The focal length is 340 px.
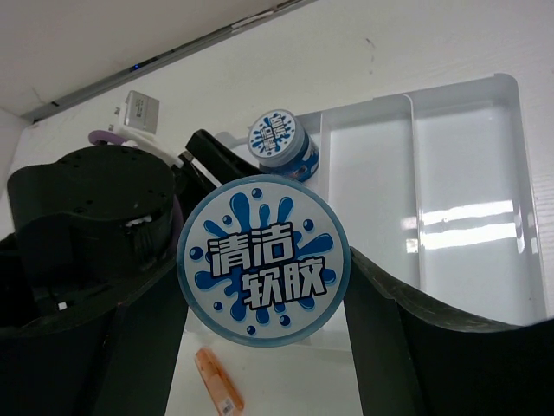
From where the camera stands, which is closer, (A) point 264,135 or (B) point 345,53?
(A) point 264,135

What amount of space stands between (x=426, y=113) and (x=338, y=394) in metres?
0.313

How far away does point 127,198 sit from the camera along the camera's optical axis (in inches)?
6.03

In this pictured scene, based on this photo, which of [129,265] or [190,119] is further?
[190,119]

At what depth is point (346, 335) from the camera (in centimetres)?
34.7

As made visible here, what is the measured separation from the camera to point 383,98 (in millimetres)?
376

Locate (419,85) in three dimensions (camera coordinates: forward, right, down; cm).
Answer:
(40.1, 16.6, -14.8)

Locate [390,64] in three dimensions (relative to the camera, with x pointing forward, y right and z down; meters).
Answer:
(0.428, 0.141, -0.184)

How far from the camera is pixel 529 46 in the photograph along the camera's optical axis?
36.0cm

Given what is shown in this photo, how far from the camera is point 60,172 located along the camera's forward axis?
151 millimetres

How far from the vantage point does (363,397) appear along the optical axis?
0.110 metres

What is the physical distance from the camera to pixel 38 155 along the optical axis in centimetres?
76.0

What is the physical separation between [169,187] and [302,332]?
0.093 metres

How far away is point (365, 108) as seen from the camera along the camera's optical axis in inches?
15.77

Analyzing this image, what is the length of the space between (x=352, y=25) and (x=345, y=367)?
44.3 centimetres

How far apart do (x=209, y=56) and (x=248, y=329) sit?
58.8 cm

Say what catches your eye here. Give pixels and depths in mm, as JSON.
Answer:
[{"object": "tray", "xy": [467, 173], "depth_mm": 342}]

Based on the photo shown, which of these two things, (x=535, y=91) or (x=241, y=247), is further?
(x=535, y=91)
